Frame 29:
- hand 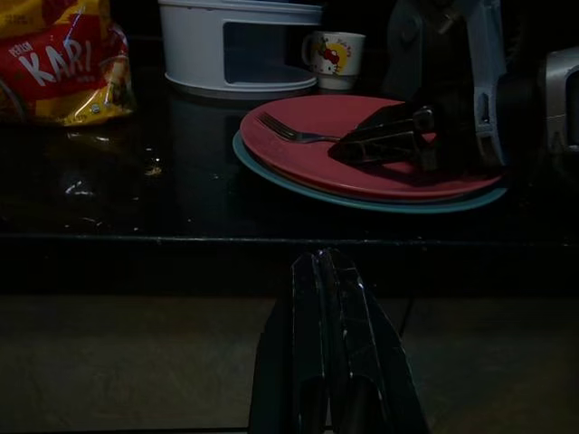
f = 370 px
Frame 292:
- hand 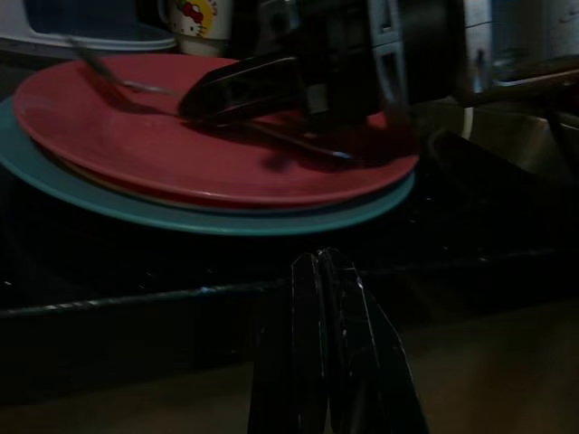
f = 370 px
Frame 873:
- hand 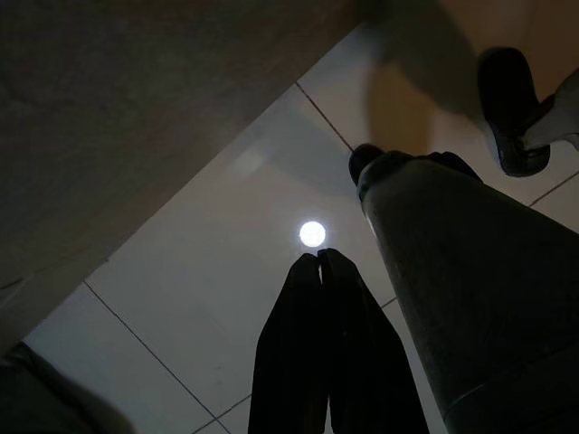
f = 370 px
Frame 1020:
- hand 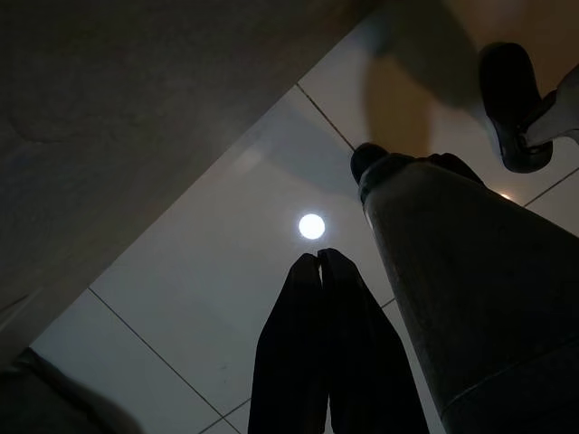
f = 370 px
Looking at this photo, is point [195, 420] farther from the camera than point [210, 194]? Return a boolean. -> True
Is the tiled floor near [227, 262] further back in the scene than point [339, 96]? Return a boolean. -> True
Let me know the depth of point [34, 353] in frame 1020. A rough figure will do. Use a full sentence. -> The camera sees point [34, 353] in frame 1020 at a depth of 80 centimetres.
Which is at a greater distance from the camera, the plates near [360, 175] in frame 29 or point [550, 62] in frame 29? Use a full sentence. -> Of the plates near [360, 175] in frame 29 and point [550, 62] in frame 29, the one sitting further away is the plates near [360, 175] in frame 29.
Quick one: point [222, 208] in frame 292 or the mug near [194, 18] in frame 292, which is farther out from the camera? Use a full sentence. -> Of the mug near [194, 18] in frame 292 and point [222, 208] in frame 292, the one with the larger depth is the mug near [194, 18] in frame 292.
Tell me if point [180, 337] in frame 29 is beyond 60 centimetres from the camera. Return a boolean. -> False
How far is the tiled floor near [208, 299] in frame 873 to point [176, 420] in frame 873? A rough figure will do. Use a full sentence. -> A straight line from the tiled floor near [208, 299] in frame 873 to point [176, 420] in frame 873 would be 32 centimetres long.
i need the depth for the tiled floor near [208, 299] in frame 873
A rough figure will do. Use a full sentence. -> Measured from the camera, the tiled floor near [208, 299] in frame 873 is 72 centimetres away.
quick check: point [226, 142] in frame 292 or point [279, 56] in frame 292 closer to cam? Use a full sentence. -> Of point [226, 142] in frame 292 and point [279, 56] in frame 292, the shallower in depth is point [279, 56] in frame 292.
